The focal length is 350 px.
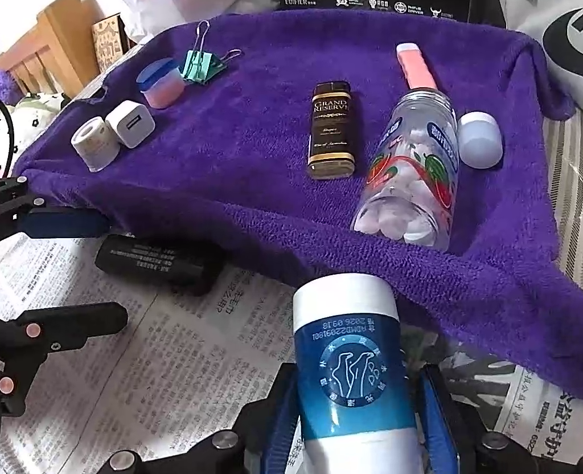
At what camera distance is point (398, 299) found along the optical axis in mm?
113

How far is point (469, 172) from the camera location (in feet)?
0.514

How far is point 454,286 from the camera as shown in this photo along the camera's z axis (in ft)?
0.316

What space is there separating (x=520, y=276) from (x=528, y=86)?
5.10 inches

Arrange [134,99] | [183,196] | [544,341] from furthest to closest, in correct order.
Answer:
[134,99], [183,196], [544,341]

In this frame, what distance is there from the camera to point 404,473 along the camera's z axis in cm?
7.3

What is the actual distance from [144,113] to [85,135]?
2.01 inches

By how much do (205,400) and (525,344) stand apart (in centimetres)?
12.4

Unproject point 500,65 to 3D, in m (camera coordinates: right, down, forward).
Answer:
(0.130, -0.122, 0.184)

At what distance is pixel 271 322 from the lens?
141mm

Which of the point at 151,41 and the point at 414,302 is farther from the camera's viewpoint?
the point at 151,41

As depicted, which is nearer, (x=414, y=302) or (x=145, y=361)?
(x=414, y=302)

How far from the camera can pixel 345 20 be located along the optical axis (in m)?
0.236

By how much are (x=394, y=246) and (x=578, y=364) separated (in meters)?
0.077

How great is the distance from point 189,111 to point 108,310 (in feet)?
0.530

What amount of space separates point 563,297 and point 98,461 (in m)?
0.198

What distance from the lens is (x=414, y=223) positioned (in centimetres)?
11.7

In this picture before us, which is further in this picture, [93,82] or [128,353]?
[93,82]

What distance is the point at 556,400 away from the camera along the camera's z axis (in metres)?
0.091

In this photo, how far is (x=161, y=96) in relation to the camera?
0.829 feet

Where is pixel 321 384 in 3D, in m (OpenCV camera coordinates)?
(0.008, 0.041, 0.091)

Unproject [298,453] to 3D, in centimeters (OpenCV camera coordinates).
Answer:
(-0.1, 7.7, 10.9)

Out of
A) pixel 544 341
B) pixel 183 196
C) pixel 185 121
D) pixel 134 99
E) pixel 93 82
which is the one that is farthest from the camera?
pixel 93 82
